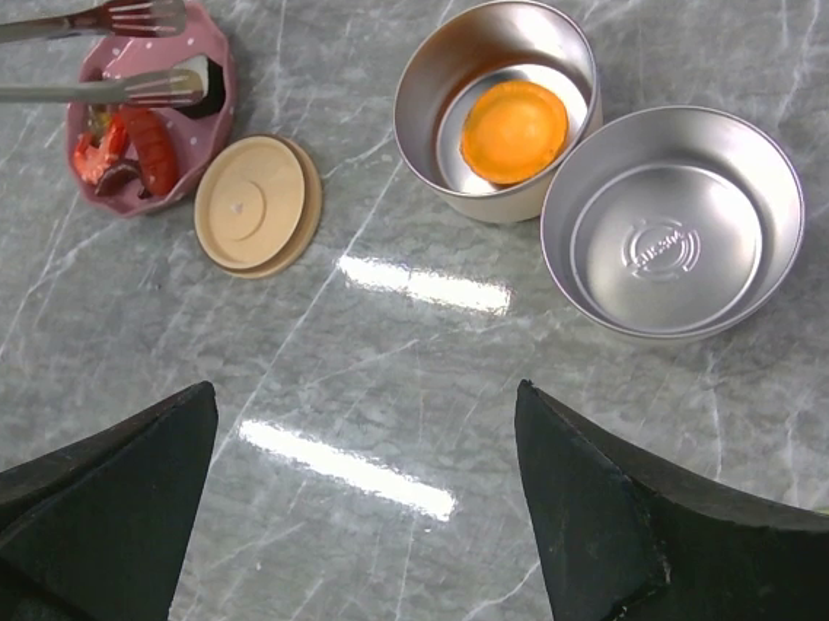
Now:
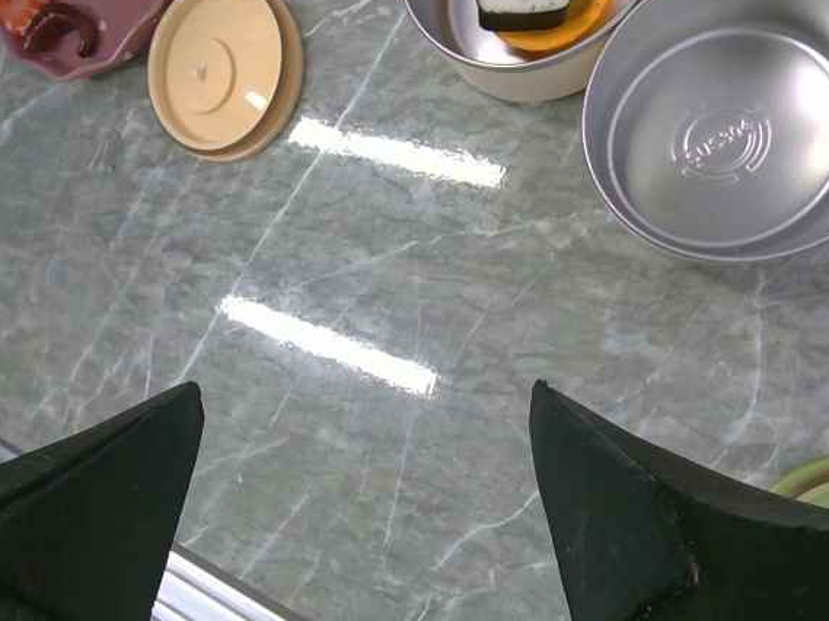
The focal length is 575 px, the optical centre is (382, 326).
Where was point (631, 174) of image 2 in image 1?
[592, 277]
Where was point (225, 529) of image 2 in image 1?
[242, 619]
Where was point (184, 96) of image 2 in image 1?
[223, 227]
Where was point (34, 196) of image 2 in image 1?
[88, 312]
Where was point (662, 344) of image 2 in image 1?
[633, 420]
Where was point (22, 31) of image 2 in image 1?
[94, 180]
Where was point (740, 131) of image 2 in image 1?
[675, 240]
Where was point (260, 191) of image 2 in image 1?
[283, 302]
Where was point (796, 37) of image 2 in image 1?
[706, 168]
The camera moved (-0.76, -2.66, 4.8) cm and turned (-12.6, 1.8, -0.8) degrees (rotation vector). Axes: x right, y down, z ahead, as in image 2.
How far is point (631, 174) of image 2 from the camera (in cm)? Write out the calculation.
Match in image 1: (592, 277)
Lens distortion: small
Corrected for the turn = (592, 277) rotated by (12.6, -1.8, 0.8) degrees = (582, 149)
Parallax in x = 582 - 631 = -49 px
Pixels from centre = 582 - 382 = 200 px
Depth = (focal length · move right - pixels from centre · move ahead) / parallax = (575 · (-0.76) - 200 · 4.8) / (-49) = (-437 - 960) / (-49) = -1397 / (-49) = 28.5 cm
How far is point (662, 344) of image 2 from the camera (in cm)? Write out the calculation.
Match in image 1: (633, 420)
Lens distortion: small
Corrected for the turn = (633, 420) rotated by (12.6, -1.8, 0.8) degrees = (608, 296)
Parallax in x = 608 - 662 = -54 px
Pixels from centre = 608 - 382 = 226 px
Depth = (focal length · move right - pixels from centre · move ahead) / parallax = (575 · (-0.76) - 226 · 4.8) / (-54) = (-437 - 1084.8) / (-54) = -1521.8 / (-54) = 28.2 cm
